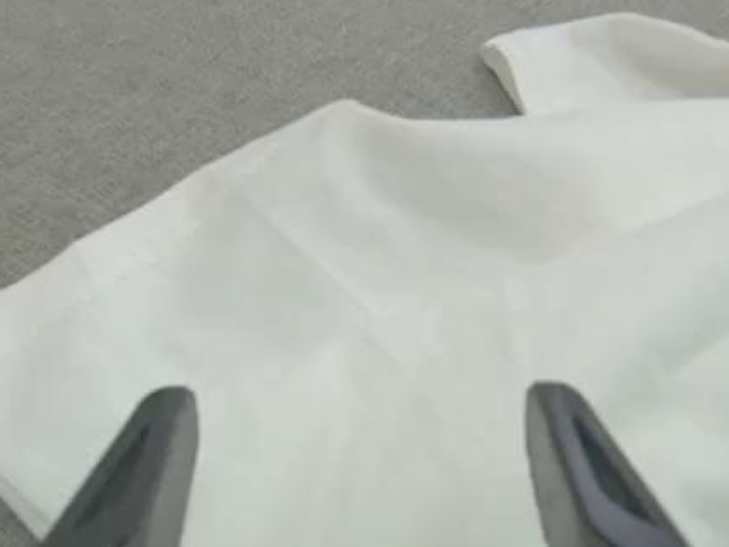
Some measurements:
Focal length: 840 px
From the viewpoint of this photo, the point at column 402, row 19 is 275mm away.
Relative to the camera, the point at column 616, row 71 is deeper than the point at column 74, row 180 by 53mm.
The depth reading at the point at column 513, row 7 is 286mm.
